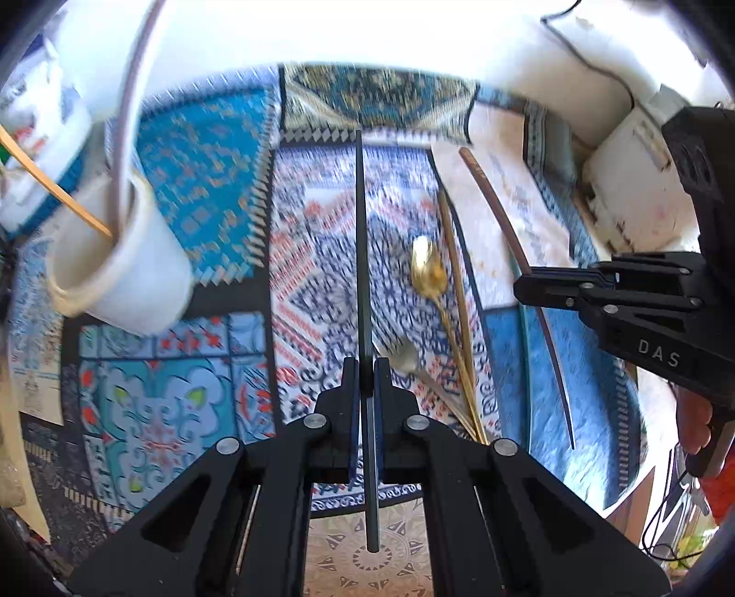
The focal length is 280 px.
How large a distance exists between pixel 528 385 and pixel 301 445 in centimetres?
21.9

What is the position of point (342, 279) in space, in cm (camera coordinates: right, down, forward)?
(-2.0, -1.3, 21.6)

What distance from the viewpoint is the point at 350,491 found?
16.3cm

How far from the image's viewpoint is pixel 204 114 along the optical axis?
24.9 centimetres

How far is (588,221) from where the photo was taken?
324 mm

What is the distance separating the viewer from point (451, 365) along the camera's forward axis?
0.684 ft

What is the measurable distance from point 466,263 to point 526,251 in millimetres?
86

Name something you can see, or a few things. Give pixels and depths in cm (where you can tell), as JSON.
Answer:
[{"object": "dark grey chopstick", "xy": [361, 257]}, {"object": "gold spoon", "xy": [429, 271], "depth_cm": 22.1}, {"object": "white cup", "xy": [124, 271]}]

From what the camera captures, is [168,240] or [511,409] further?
[511,409]

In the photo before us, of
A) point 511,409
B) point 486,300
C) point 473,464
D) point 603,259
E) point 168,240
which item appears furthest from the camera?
point 603,259

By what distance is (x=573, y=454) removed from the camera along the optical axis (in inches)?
7.79

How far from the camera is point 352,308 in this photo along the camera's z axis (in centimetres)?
21.0

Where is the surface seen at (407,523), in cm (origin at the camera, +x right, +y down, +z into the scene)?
(2.9, 16.9, 15.8)

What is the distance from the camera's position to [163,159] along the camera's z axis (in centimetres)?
22.6

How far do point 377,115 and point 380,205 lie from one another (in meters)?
0.151

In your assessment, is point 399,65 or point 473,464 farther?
point 399,65

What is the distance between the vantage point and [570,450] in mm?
199

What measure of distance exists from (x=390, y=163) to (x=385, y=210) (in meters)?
0.065
